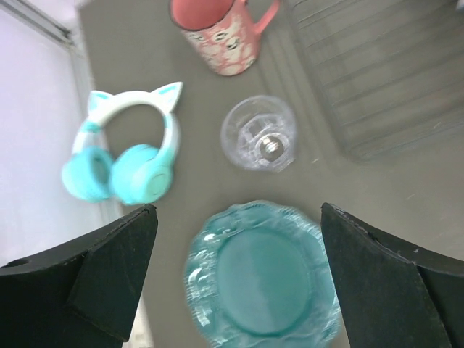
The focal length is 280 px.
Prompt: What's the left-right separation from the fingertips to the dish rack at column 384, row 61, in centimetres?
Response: Right 19.2 centimetres

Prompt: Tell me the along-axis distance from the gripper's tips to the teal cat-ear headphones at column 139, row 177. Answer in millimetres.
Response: Approx. 160 millimetres

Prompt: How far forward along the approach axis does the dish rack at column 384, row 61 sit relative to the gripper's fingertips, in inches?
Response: Approx. 10.7 inches

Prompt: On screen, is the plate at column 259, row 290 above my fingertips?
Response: No

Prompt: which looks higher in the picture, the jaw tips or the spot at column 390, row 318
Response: The jaw tips

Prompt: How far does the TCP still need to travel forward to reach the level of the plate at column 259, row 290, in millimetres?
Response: Approx. 40 millimetres

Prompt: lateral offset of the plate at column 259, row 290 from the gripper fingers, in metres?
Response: Right 0.030 metres

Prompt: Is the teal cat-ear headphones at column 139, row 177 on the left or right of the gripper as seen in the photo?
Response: Left

